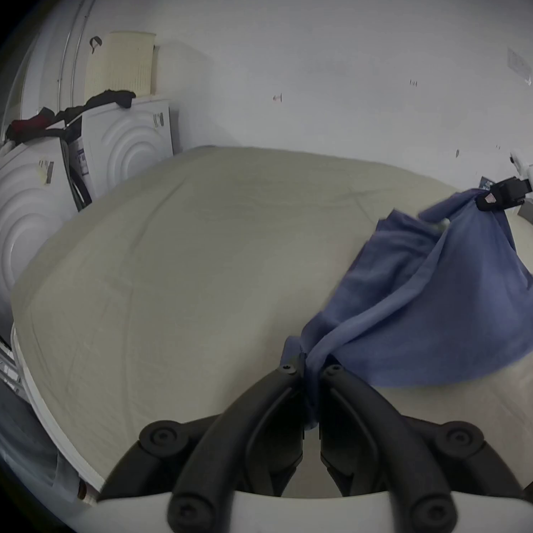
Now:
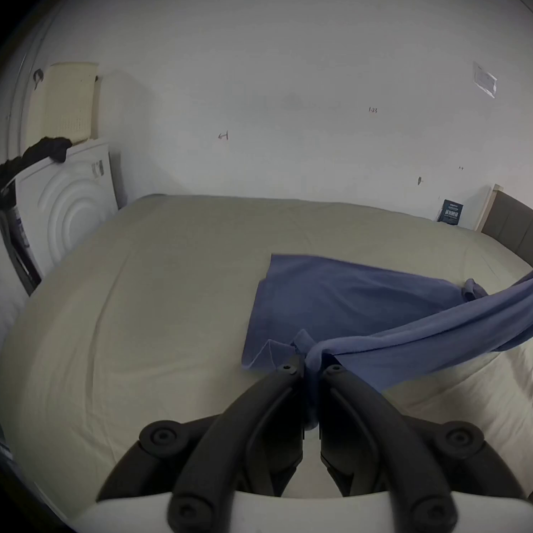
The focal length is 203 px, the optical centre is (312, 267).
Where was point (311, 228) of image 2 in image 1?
[352, 171]
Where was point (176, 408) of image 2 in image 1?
[217, 248]
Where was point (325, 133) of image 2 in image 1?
[368, 100]
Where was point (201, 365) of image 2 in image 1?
[248, 225]
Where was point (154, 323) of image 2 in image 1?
[211, 204]
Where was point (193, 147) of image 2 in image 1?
[248, 106]
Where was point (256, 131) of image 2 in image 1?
[306, 95]
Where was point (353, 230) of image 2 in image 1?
[390, 178]
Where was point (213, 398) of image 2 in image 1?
[254, 243]
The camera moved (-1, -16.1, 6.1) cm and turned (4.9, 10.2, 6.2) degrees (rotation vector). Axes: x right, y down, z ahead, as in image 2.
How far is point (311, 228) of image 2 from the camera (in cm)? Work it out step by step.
Same point in image 1: (352, 171)
Lens distortion: too large to triangulate
Depth by eye ≈ 60.4 cm
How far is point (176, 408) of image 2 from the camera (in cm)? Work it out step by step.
Same point in image 1: (217, 248)
Lens distortion: too large to triangulate
Depth by eye ≈ 17.2 cm
